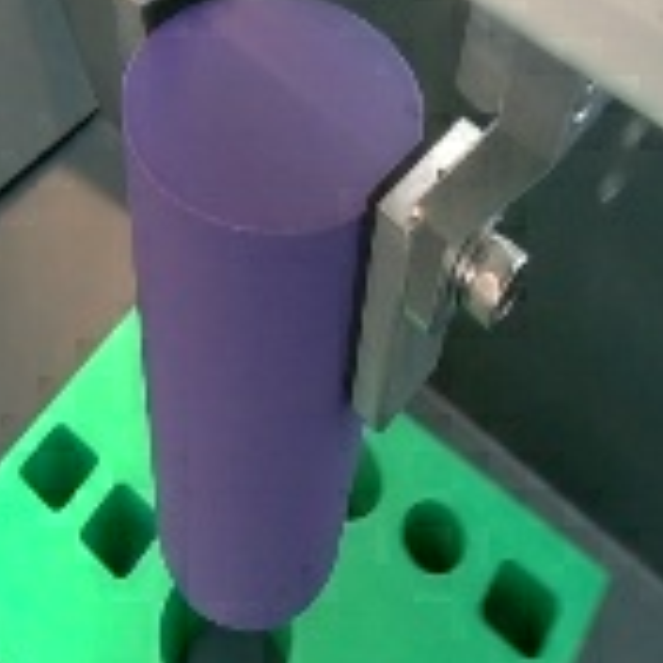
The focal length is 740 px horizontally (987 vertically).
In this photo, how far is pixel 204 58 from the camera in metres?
0.13

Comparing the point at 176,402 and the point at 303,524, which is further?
the point at 303,524

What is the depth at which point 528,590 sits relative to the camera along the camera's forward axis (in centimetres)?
30.9

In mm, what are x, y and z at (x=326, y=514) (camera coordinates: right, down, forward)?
(-1, 31, 162)

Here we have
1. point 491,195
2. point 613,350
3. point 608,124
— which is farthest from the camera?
point 613,350

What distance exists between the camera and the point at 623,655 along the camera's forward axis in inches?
13.38

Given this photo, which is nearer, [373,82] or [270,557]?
[373,82]

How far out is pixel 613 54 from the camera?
7.5 cm

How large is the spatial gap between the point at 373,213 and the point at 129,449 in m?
0.23

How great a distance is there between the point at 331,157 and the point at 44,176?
40.3 centimetres

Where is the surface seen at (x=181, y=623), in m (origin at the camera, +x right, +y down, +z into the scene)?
(-0.064, 0.093, 0.302)

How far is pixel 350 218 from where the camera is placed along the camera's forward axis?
0.367ft

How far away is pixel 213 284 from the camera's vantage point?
0.12 metres

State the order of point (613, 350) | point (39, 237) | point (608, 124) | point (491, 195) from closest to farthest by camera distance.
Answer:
point (491, 195) → point (608, 124) → point (613, 350) → point (39, 237)

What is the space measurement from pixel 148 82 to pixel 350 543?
208 millimetres

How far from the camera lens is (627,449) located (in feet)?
1.15

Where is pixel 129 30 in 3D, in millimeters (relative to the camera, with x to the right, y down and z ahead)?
(-38, -42, 137)

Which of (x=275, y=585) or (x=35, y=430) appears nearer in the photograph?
(x=275, y=585)

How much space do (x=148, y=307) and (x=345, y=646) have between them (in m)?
0.18

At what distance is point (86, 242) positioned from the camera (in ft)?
1.46

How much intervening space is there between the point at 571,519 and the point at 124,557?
0.22 meters

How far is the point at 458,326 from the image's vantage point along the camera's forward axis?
382 millimetres

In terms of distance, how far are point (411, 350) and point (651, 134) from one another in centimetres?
21.6
